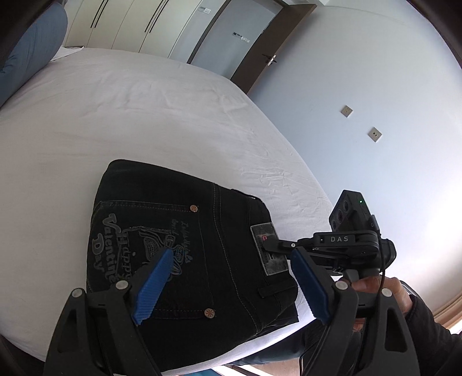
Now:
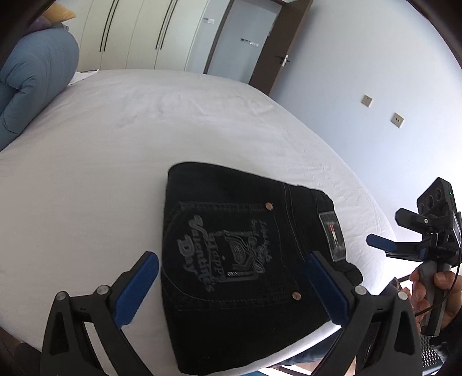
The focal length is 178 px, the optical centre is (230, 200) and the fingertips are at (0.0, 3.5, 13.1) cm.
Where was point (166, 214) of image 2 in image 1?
[93, 213]
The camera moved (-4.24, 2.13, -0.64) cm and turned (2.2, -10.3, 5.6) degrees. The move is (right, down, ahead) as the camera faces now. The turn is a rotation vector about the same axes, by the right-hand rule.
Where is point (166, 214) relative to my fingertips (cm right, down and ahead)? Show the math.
Same point in image 1: (93, 213)
Lens distortion: too large to triangulate
Estimated depth: about 20.5 cm
Right of the camera: about -7.8 cm
Down from the camera: about 1.8 cm
Offset = (right, down, depth) - fingertips = (-7.8, 1.8, 20.5) - (0.0, 3.5, 13.1) = (-7.8, -1.7, 7.4) cm
Would the fingertips close on that exact spot? no
